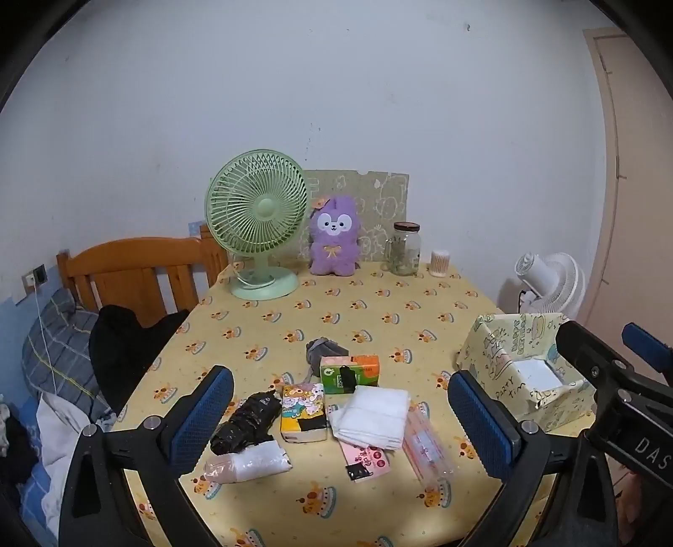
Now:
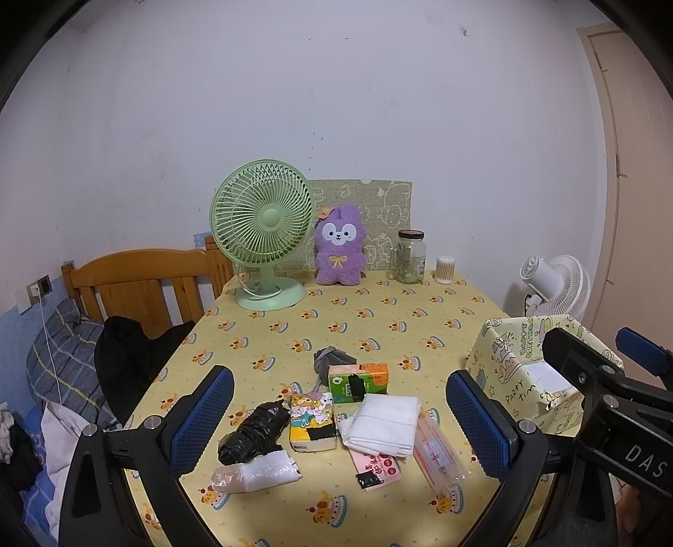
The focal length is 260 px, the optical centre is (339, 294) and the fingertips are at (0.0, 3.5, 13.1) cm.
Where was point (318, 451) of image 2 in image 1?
[308, 442]
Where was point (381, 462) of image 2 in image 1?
[371, 454]
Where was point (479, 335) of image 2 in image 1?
[471, 330]
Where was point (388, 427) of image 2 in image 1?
[378, 420]
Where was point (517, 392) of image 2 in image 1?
[507, 389]
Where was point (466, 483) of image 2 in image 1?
[455, 477]
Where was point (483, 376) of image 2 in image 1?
[474, 371]
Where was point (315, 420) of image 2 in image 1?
[306, 410]
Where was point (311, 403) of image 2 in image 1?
[302, 394]
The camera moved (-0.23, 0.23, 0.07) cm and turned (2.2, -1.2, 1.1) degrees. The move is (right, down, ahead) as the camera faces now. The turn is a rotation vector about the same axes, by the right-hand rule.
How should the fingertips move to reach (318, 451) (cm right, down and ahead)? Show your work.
Match in image 1: (308, 442)
Lens distortion: too large to triangulate
Depth: about 25.0 cm
Right of the camera: about -2.4 cm
Down from the camera: about 17.5 cm
Offset = (right, down, depth) - fingertips = (-2.4, 17.5, 25.0) - (0.0, 3.5, 13.1) = (-2.4, 14.0, 11.9) cm
If I closed now, would that point be between the fingertips? no
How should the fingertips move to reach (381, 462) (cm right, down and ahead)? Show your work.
Match in image 1: (371, 454)
Lens distortion: too large to triangulate
Depth: about 22.6 cm
Right of the camera: about 4.4 cm
Down from the camera: about 17.4 cm
Offset = (right, down, depth) - fingertips = (4.4, 17.4, 22.6) - (0.0, 3.5, 13.1) = (4.4, 13.9, 9.5) cm
If I closed now, would that point be between the fingertips? no
